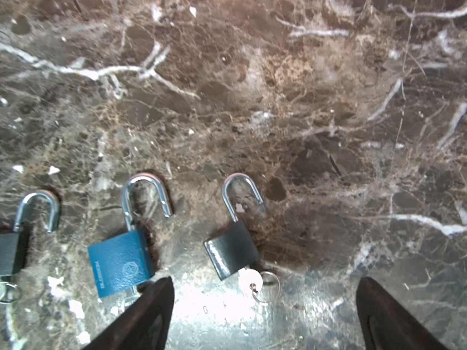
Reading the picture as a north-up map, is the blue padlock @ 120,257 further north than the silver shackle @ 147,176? No.
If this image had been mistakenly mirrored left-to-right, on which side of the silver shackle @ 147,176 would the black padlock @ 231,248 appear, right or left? Left.
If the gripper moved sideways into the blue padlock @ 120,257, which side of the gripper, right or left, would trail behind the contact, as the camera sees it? Right.
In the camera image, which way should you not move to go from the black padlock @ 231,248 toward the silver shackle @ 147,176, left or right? Right.
